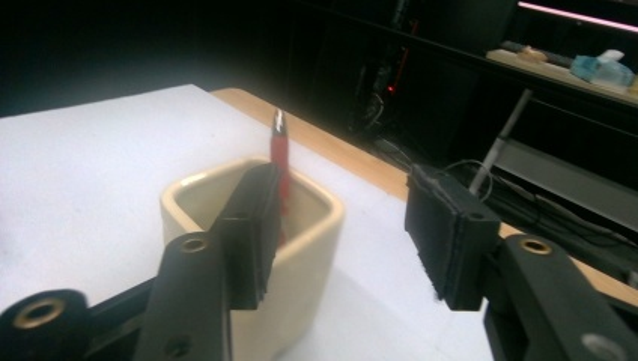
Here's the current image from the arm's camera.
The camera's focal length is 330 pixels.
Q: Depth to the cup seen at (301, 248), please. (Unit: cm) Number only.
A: 15.8
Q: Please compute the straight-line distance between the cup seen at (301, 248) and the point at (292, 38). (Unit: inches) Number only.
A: 53.1
